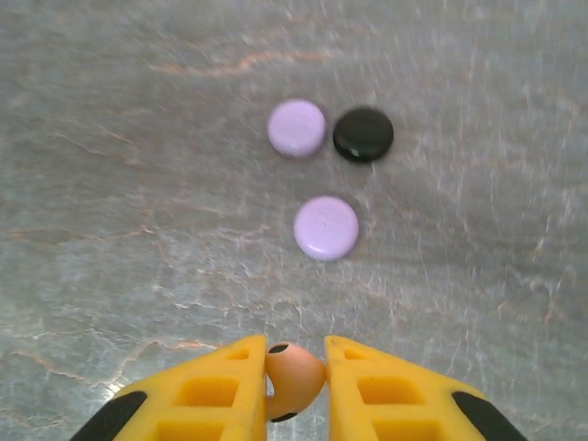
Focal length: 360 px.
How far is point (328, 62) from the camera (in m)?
0.333
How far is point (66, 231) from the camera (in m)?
0.317
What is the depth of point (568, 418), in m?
0.233
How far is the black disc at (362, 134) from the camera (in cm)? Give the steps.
True size: about 4.7 cm
Opposite edges: (333, 134), (393, 134)
Apparent size = 393 - 333 = 60 px
Distance = focal length * true size / apparent size = 360 * 4.7 / 60 = 28.2 cm
